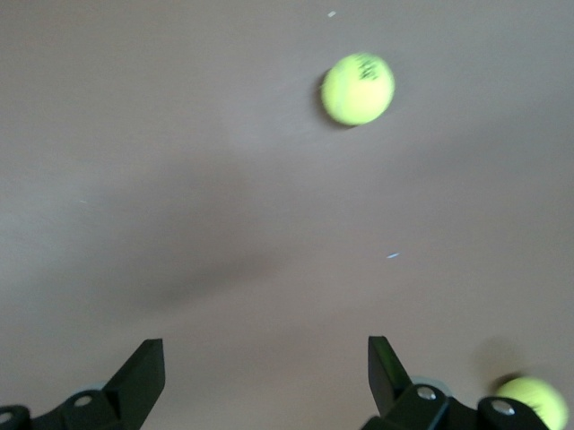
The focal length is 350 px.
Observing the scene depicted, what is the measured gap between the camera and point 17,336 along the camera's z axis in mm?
408

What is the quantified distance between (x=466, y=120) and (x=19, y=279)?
1.798ft

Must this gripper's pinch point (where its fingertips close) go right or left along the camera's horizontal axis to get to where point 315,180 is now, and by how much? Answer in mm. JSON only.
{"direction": "right", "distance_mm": 41}

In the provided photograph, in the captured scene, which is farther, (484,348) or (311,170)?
(484,348)

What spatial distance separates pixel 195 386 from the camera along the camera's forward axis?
0.44 meters

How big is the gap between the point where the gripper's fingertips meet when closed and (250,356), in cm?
30.2

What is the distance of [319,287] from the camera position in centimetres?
42.7

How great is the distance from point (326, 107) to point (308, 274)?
0.20m

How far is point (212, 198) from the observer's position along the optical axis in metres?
0.39

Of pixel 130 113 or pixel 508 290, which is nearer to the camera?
pixel 130 113

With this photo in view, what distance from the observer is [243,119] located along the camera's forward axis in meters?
0.38

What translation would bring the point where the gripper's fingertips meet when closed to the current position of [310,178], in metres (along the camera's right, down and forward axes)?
(0.036, -0.103, 0.235)

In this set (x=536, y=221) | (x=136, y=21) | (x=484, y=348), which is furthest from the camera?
(x=484, y=348)

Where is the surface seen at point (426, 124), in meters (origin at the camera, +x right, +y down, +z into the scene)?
(0.158, -0.106, 0.397)

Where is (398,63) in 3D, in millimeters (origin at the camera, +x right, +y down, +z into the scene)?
(121, -169, 380)

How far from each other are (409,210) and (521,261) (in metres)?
0.17

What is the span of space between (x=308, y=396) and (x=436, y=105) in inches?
15.66

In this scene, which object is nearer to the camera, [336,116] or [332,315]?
[336,116]

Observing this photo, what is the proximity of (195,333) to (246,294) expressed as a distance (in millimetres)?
81

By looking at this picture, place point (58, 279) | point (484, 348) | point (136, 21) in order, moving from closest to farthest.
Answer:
point (136, 21), point (58, 279), point (484, 348)

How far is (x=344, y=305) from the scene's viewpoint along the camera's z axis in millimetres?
435

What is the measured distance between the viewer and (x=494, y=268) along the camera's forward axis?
0.44 m

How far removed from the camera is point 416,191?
412 mm

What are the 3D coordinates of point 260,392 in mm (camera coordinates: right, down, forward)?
(-37, 231, 451)

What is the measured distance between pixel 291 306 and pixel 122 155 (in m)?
0.26

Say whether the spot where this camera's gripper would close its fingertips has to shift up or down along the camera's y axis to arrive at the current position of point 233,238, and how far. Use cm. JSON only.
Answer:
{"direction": "up", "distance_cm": 3.4}

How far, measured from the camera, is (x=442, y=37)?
1.242 feet
